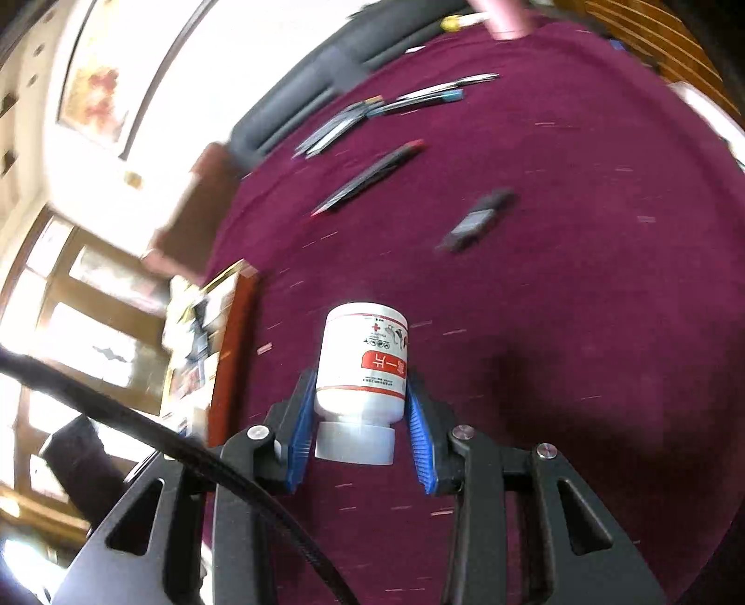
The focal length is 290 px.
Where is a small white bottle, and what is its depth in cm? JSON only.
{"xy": [361, 385], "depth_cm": 10.3}
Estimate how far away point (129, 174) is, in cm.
172.5
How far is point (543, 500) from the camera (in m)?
0.047
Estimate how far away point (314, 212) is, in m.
0.383
